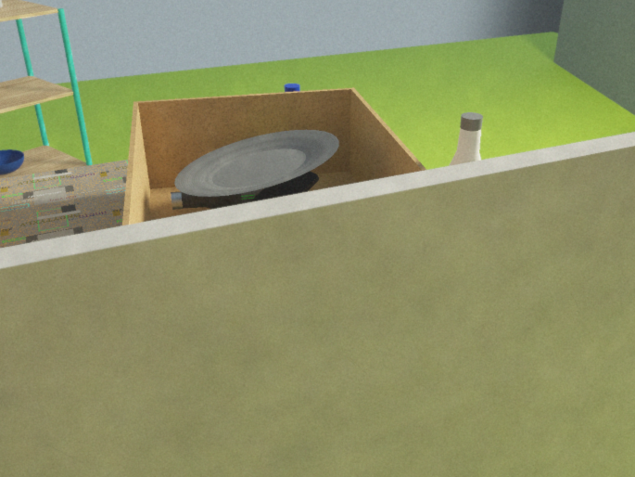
pixel [280, 121] → the plate at [257, 162] length (metres): 0.189
pixel [358, 144] to pixel [299, 408] dist (metres): 0.838
pixel [303, 168] distance from pixel [213, 143] (metres): 0.310
the plate at [257, 162] camera depth (metres): 1.059
pixel [298, 156] distance from lens (metres): 1.042
